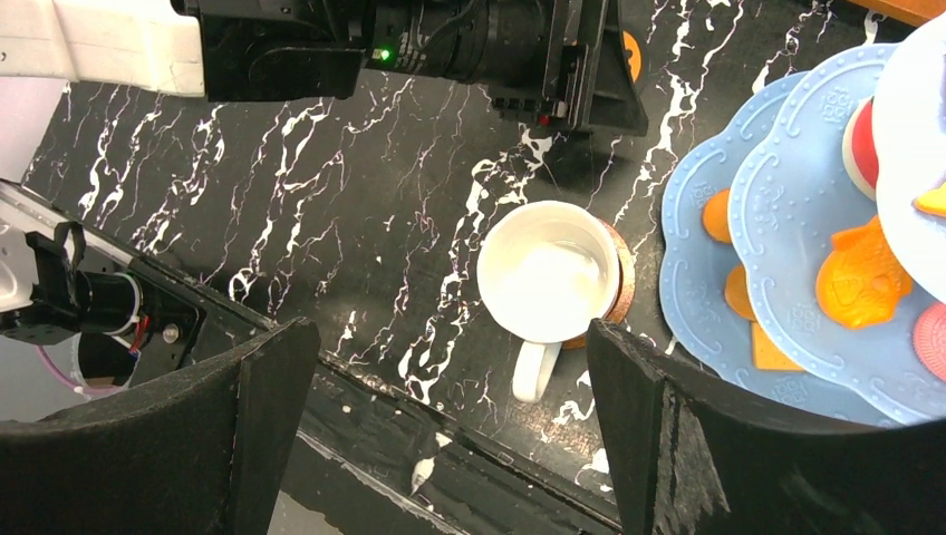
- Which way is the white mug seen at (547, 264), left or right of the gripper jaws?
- Easy: right.
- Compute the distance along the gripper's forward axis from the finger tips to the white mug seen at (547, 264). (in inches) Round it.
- 5 inches.
